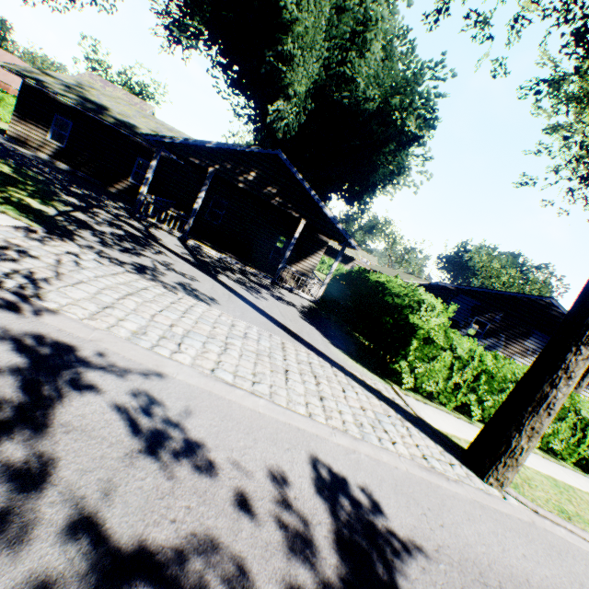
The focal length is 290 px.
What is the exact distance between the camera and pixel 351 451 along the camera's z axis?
4.62 metres

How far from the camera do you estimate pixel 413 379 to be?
9062mm

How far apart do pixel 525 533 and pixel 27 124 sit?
27141 mm

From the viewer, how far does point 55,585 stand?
71.5 inches

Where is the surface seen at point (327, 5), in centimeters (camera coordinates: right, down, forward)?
(203, -1794, 1831)

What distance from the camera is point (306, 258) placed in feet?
66.5

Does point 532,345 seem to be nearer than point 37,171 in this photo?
No

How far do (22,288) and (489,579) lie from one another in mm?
7419

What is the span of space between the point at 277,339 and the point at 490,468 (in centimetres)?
529

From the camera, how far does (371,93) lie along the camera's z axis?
69.6 feet

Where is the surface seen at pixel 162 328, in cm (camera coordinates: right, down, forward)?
(-239, 61, 532)

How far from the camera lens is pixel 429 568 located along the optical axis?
3.27 m

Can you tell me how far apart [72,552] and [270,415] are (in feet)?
9.02

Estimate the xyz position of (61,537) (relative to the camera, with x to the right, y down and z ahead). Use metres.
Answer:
(-1.61, 1.68, 2.04)

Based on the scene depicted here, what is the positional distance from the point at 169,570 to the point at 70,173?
842 inches

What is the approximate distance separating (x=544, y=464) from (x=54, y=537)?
37.9 feet

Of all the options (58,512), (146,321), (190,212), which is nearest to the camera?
(58,512)

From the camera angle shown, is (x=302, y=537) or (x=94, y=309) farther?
(x=94, y=309)

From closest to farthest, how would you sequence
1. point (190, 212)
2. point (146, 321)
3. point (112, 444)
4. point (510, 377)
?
point (112, 444) → point (146, 321) → point (510, 377) → point (190, 212)

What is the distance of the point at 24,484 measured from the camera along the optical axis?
87.2 inches

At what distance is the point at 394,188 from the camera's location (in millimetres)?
31062

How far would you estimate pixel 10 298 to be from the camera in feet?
13.5

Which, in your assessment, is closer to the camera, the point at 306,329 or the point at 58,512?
the point at 58,512
